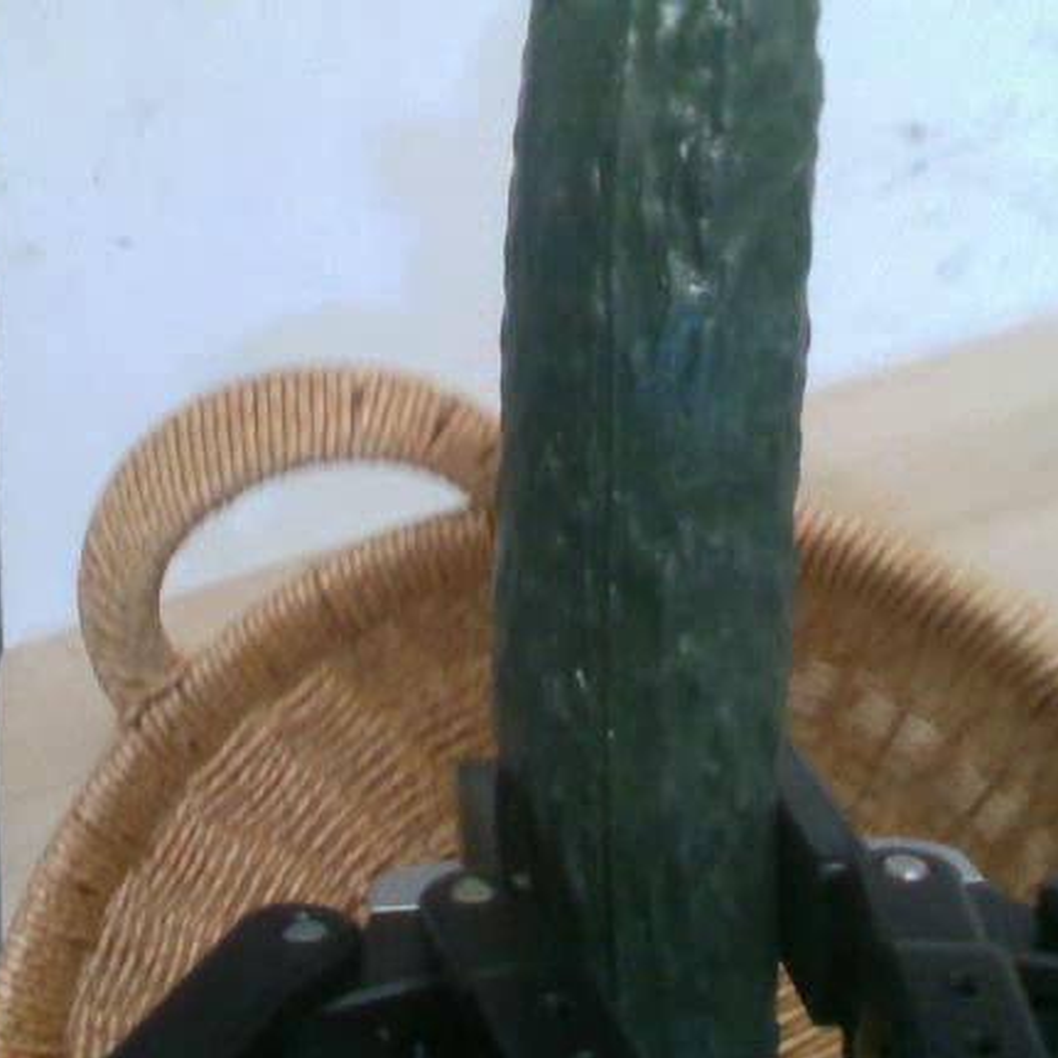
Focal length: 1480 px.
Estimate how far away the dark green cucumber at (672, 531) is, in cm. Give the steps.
Actual size ≈ 3.1 cm
Edges: (496, 523), (792, 537)
Apparent size = √((792 - 496)² + (537 - 523)²) = 296 px
Distance from the camera = focal length × actual size / apparent size = 1480 × 3.1 / 296 = 15.5 cm
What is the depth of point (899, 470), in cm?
36.3
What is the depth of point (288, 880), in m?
0.37
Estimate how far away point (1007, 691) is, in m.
0.28
